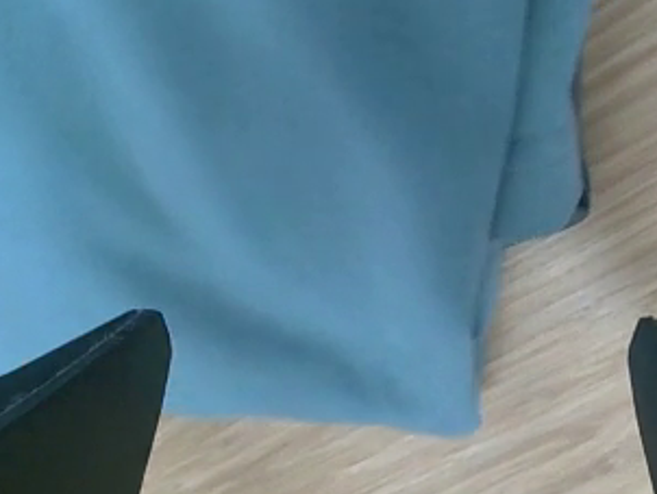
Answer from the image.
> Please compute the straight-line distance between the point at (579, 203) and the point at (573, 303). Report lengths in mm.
About 30 millimetres, straight-line.
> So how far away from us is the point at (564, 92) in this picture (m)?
0.207 metres from the camera.
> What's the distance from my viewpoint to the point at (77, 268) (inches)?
Approximately 10.3 inches.
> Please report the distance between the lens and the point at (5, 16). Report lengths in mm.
235 millimetres.
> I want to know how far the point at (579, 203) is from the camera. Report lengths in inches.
8.6 inches or so.
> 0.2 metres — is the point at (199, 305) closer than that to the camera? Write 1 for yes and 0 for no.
0
